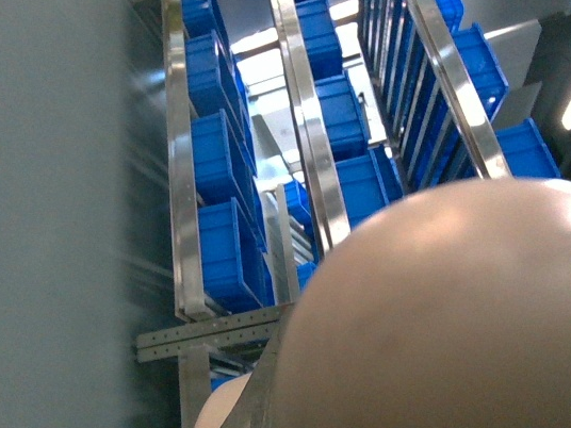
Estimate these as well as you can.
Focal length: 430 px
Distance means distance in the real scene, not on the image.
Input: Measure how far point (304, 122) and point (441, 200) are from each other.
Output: The distance separating point (304, 122) and point (441, 200) is roughly 175.2cm.
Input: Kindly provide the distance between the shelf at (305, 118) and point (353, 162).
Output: A string stretched from the shelf at (305, 118) to point (353, 162) would measure 29.0cm.
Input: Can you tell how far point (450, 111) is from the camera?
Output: Point (450, 111) is at a depth of 166.2cm.
